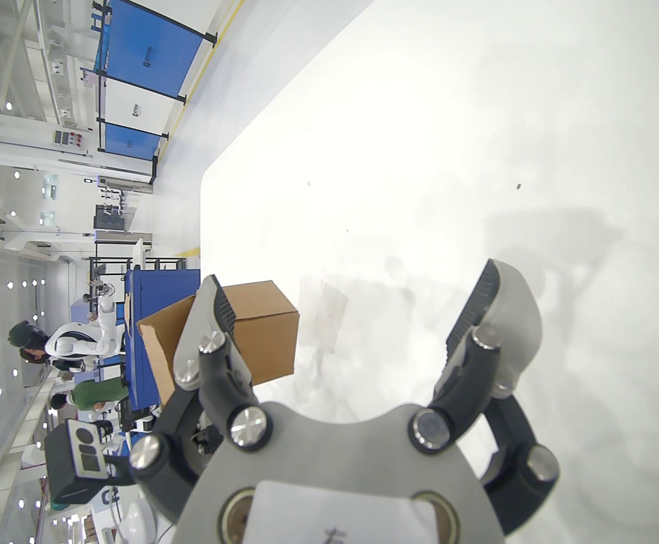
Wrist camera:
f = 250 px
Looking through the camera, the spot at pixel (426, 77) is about 23cm away.
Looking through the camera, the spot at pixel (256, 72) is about 219cm away.
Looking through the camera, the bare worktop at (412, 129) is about 24cm away.
